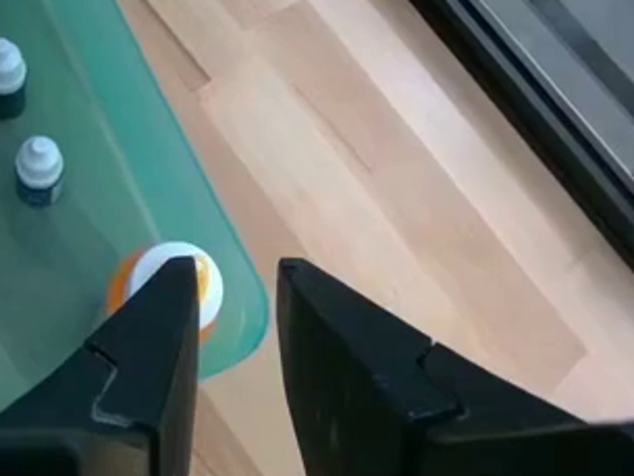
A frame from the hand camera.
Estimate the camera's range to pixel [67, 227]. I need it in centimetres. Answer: 27.4 cm
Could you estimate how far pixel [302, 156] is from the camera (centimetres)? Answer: 32.6 cm
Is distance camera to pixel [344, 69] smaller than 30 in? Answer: Yes
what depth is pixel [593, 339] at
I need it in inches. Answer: 14.1 in
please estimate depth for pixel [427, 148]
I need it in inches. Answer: 13.9 in
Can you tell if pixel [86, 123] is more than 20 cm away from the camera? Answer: Yes
